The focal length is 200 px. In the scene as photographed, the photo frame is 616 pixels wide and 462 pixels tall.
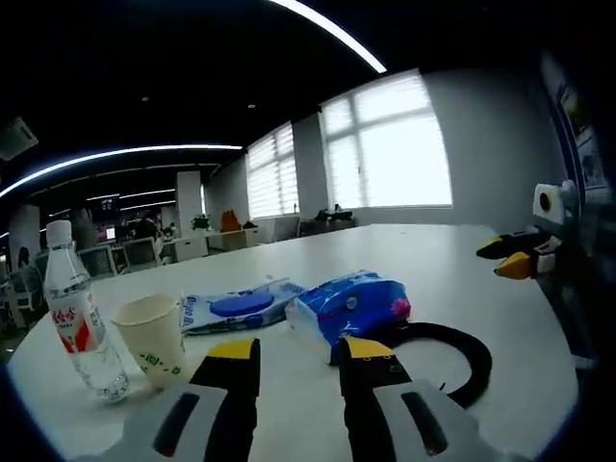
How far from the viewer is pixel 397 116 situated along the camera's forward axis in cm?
194.2

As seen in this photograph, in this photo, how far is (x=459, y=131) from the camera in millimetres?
1440

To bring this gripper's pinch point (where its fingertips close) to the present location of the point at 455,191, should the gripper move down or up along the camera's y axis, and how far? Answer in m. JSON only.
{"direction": "up", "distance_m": 0.602}

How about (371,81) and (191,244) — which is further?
(191,244)

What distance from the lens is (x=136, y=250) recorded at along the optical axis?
6.092 feet

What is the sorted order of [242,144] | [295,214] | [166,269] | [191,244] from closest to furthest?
[166,269] → [191,244] → [295,214] → [242,144]

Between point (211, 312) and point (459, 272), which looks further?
point (459, 272)

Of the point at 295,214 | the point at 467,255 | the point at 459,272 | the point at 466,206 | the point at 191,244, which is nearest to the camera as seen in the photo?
the point at 459,272

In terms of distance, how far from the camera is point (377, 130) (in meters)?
2.17

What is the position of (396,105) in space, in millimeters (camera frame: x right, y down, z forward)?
(1124, -1715, 1904)

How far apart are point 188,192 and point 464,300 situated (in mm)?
5187

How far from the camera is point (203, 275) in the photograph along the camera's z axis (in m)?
0.56

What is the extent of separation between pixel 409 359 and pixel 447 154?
228.7cm

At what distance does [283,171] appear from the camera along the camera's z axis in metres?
3.55

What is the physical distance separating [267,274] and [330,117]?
9.611 feet

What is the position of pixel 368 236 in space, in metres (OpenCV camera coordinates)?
(0.352, -0.044, 1.104)

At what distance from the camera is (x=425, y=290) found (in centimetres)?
32.9

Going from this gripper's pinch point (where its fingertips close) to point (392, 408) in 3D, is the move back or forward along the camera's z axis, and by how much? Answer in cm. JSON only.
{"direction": "back", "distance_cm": 7.7}

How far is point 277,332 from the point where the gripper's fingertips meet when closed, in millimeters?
148

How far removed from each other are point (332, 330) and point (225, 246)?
3112 millimetres

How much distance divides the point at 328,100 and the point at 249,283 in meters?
3.20

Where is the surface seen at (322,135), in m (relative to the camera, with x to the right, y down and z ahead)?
(0.268, -1.642, 2.760)

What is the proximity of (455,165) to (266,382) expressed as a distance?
2.35 meters

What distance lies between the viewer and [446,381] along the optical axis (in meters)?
0.12

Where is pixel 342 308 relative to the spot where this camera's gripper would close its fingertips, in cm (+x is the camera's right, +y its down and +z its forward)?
(4.2, 1.8, 8.3)

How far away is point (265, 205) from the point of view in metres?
4.07

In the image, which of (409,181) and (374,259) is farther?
(409,181)
